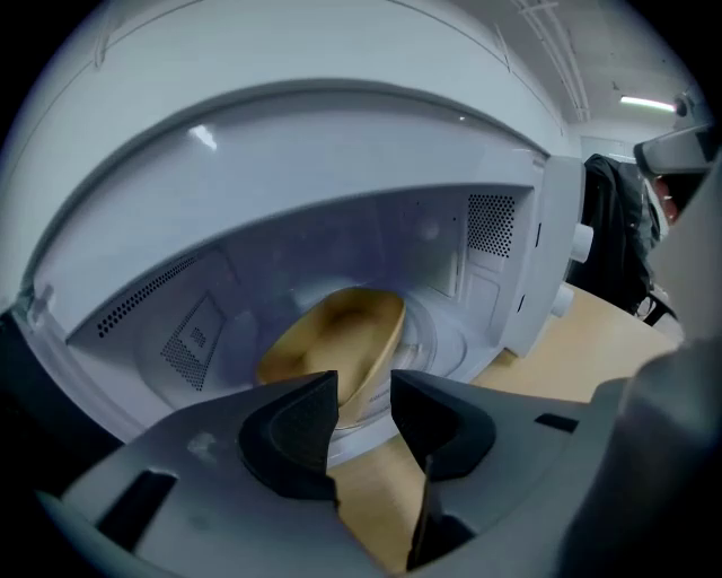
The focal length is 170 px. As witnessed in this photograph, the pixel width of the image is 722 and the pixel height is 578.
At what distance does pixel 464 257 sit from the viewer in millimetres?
176

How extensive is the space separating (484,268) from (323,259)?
0.24 m

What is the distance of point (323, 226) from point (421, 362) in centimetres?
25.0

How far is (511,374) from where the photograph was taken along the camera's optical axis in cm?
15.9

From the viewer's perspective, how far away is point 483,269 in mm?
158

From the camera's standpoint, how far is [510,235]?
0.12m

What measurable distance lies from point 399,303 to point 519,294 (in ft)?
0.41

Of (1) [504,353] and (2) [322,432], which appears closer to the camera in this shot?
(2) [322,432]

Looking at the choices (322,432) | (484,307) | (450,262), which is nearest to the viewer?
(322,432)

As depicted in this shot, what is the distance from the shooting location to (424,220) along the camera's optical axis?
21.1 centimetres

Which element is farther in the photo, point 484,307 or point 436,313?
point 436,313

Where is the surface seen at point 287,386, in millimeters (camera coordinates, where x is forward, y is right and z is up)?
(68, -35, -45)

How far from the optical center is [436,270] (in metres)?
0.22

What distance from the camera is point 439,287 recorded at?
0.23 m

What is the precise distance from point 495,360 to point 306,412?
0.767 ft

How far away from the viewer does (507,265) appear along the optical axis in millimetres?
132

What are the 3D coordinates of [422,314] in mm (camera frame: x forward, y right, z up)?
(227, 82, -36)

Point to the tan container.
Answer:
(339,339)
